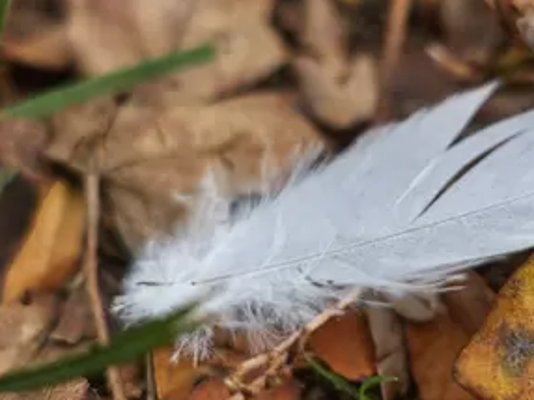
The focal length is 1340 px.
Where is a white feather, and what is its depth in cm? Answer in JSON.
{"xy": [428, 204], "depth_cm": 13.4}
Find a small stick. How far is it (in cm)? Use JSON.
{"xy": [101, 337], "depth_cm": 13.7}
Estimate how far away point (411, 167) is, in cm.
13.8
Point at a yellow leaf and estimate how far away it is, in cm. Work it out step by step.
Location: (49, 245)
Opposite edges: (17, 300), (75, 191)
Span in pixels = sqrt((75 - 17)^2 + (300 - 191)^2) = 123 px
Actual span ≈ 1.3 cm
Depth = focal length * actual span / span in pixels = 1340 * 1.3 / 123 = 14.2 cm
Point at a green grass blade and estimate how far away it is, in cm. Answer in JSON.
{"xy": [55, 369], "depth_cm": 11.4}
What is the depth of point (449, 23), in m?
0.170
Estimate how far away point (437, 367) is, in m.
0.132
